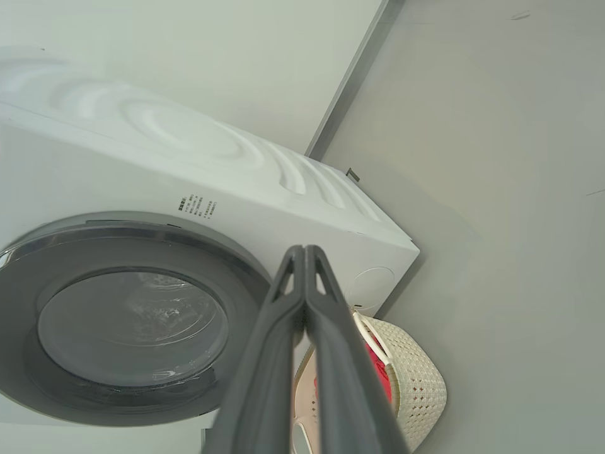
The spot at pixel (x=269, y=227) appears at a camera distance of 385mm.
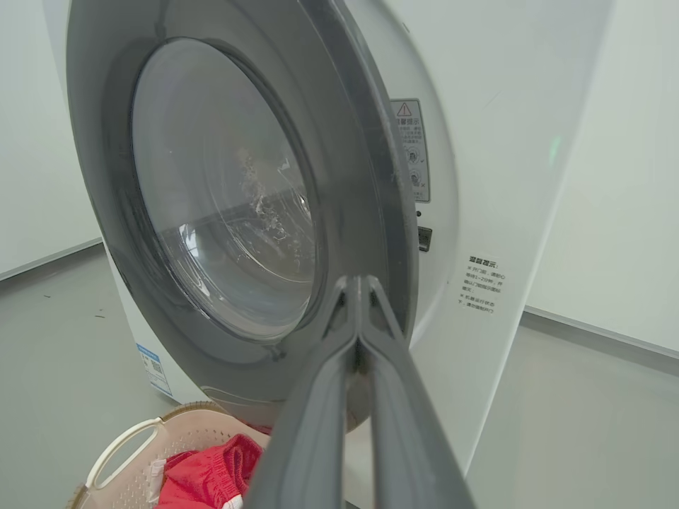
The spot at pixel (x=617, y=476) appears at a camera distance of 519mm.
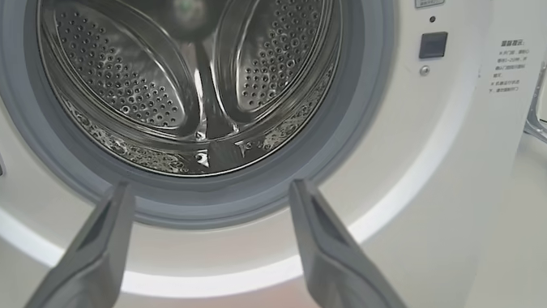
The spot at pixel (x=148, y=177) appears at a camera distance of 355mm.
